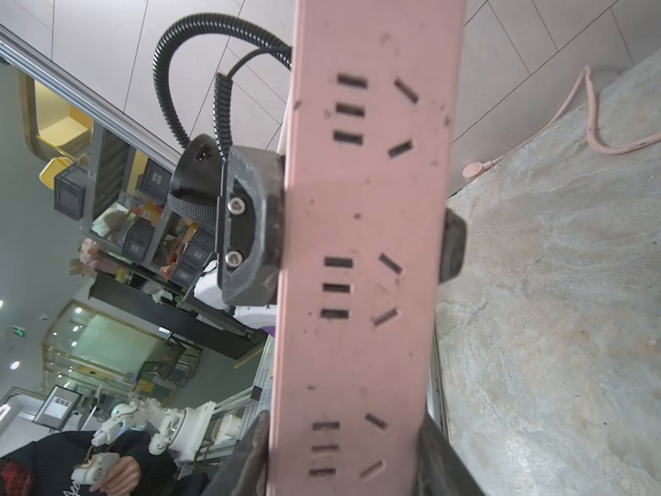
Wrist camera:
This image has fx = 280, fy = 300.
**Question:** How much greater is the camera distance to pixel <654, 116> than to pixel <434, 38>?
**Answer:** 0.223 m

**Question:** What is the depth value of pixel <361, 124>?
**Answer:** 0.068 m

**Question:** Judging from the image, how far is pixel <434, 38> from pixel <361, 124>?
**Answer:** 0.026 m

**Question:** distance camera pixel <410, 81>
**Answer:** 0.068 m

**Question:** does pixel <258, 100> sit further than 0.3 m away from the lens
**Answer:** yes

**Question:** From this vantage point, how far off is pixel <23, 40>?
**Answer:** 0.539 m

